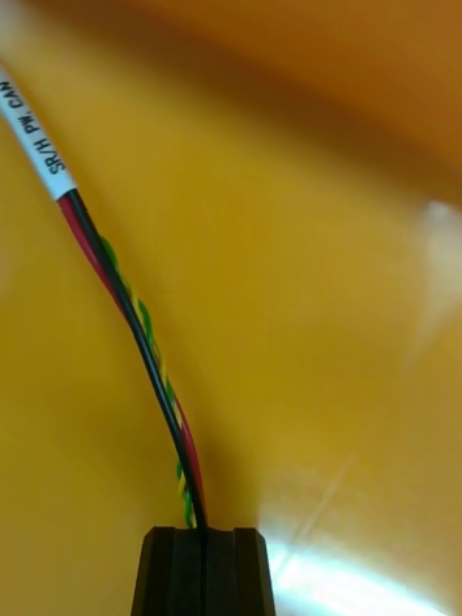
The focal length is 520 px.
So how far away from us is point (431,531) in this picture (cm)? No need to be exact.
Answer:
11 cm
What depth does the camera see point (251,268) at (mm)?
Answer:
96 mm
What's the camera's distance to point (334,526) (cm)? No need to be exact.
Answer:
11 cm
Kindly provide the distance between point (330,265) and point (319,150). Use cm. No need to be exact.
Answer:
2 cm
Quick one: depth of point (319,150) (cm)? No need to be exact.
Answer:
9 cm
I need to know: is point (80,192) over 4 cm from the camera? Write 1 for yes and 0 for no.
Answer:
1
